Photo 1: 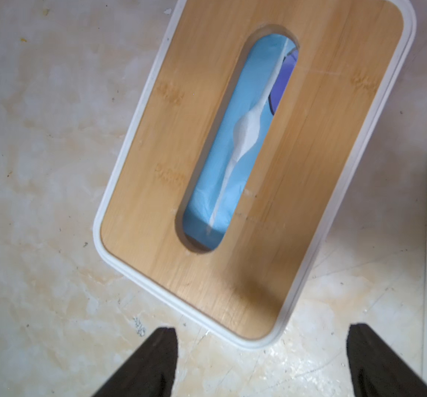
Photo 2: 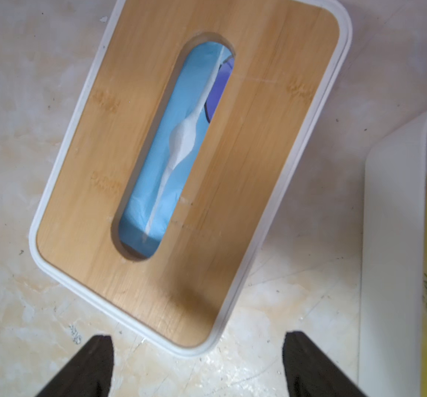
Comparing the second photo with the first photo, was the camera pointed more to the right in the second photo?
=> Yes
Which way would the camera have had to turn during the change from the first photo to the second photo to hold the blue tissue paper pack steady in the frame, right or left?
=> Left
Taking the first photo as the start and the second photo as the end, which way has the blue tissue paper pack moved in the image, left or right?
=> Left
